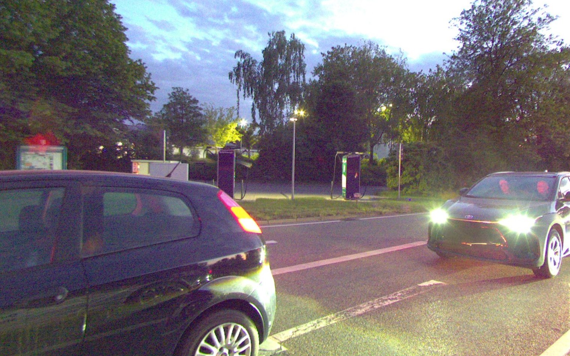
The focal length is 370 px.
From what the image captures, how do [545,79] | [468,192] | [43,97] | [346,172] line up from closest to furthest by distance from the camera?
[468,192] < [346,172] < [43,97] < [545,79]

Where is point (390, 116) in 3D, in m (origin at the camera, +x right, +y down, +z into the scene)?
(12.88, -7.19, 44.36)

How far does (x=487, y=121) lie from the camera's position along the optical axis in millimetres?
31351

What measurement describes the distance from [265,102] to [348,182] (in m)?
18.4

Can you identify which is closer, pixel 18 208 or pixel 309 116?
pixel 18 208

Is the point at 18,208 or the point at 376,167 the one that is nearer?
the point at 18,208

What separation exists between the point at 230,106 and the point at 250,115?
36.7 meters

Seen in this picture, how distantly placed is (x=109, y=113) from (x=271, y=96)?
17.3m

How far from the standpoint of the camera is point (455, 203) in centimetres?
637

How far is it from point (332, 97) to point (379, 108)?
328 inches

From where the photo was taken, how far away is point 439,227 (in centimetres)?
620

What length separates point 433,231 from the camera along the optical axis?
653 centimetres

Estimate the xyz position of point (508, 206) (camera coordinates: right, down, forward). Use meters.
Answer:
(3.50, 0.43, 5.67)

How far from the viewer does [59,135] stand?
20943 mm

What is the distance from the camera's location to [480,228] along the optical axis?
18.5 ft

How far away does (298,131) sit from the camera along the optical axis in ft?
117

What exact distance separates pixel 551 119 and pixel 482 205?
1218 inches

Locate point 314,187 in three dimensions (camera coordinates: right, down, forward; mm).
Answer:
(2574, 813, 31350)

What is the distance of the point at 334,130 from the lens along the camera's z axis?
3879 cm

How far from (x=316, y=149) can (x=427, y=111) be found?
2498 centimetres

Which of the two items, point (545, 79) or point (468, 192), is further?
point (545, 79)

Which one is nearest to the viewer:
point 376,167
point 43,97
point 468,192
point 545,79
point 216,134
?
point 468,192

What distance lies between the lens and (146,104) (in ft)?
70.8
